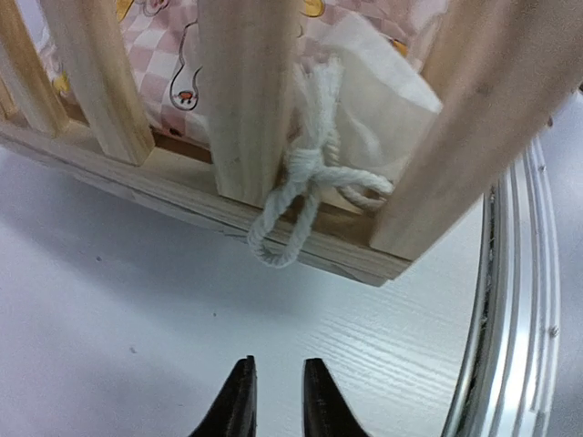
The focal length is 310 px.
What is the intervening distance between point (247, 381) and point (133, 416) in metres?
0.178

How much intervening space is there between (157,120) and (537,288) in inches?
15.01

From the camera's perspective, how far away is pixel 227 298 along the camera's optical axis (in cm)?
23.8

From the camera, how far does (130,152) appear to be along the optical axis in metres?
0.137

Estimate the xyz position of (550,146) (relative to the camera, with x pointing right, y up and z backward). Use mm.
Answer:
(454, 114, -381)

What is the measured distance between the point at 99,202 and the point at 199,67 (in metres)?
0.192

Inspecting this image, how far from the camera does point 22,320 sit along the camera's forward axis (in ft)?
0.667

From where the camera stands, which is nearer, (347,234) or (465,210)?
(465,210)

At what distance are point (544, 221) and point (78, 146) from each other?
18.60 inches

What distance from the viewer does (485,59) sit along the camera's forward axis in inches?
2.07

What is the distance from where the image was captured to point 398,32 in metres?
0.159

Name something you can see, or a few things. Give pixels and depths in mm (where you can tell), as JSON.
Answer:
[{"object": "slat", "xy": [247, 101], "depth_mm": 88}, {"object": "white tie string", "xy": [308, 174]}]

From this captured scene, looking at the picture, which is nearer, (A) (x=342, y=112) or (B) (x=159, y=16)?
(A) (x=342, y=112)

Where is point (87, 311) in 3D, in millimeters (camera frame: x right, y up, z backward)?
(-165, -84, -218)

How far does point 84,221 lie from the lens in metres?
0.260

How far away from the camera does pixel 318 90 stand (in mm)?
108

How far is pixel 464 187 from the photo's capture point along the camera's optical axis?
3.26 inches

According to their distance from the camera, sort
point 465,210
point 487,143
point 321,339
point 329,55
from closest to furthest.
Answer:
1. point 487,143
2. point 465,210
3. point 329,55
4. point 321,339
